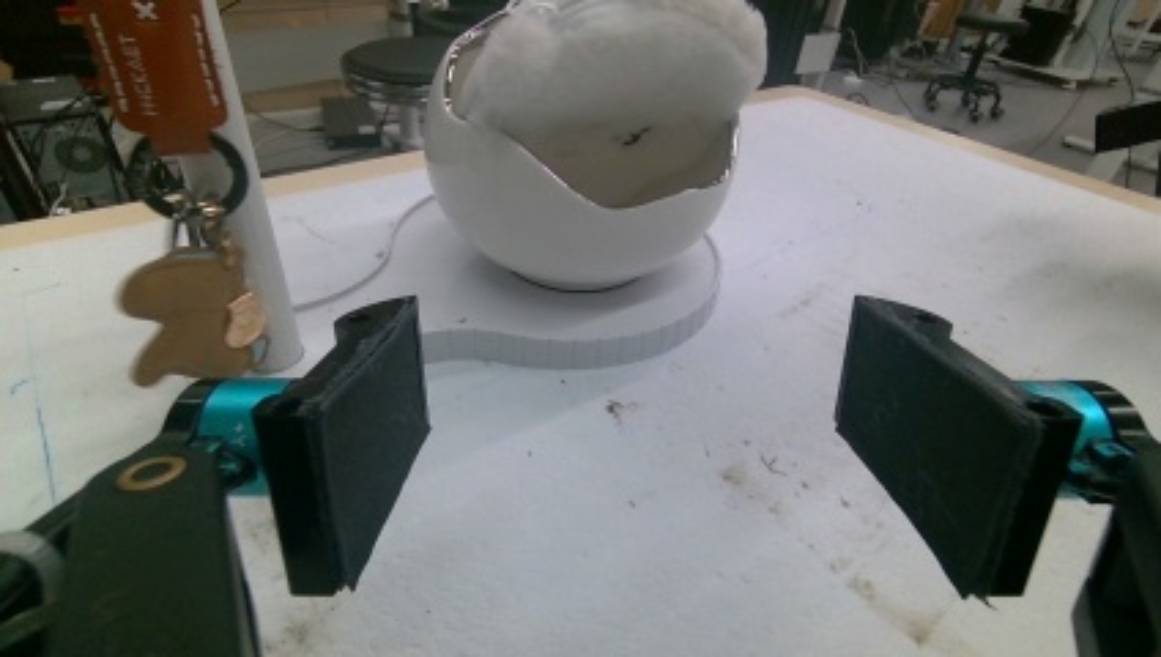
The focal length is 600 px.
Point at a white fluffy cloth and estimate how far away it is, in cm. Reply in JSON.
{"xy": [614, 80], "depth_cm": 20.7}
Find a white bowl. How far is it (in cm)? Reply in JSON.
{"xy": [579, 245], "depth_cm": 23.3}
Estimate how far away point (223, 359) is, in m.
0.19
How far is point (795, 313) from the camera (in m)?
0.30
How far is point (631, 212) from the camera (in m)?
0.22
